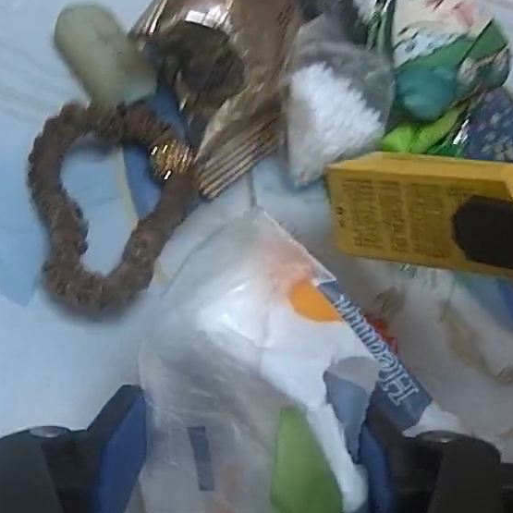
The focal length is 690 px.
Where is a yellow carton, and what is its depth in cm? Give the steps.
Pixel: (395, 207)
Endpoints: (439, 266), (452, 158)
Size in pixels = √((452 − 439)² + (266 − 158)²) = 109 px
True size ≈ 3.4 cm
Depth = focal length × true size ÷ size in pixels = 690 × 3.4 ÷ 109 = 21.5 cm
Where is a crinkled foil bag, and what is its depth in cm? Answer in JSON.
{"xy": [220, 28], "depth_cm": 22.9}
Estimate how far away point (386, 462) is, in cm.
10.8
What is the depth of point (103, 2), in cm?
28.0
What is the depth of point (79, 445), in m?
0.110
